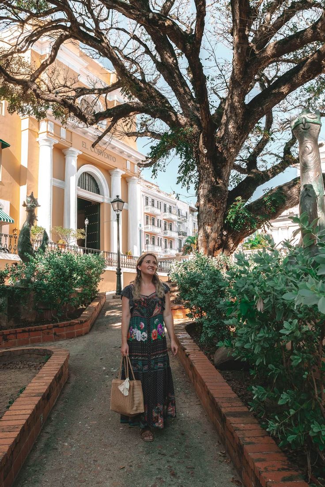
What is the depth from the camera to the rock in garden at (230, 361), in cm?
421.5
